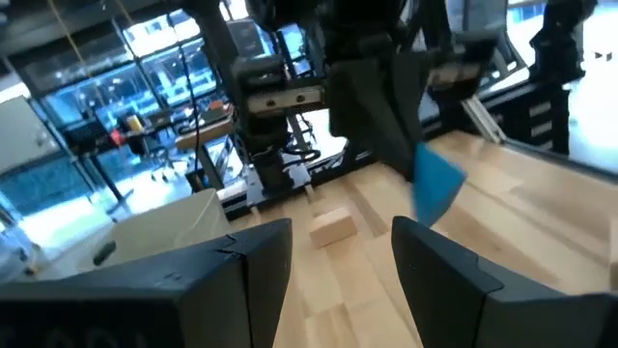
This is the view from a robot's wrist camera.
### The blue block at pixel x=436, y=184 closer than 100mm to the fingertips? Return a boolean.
True

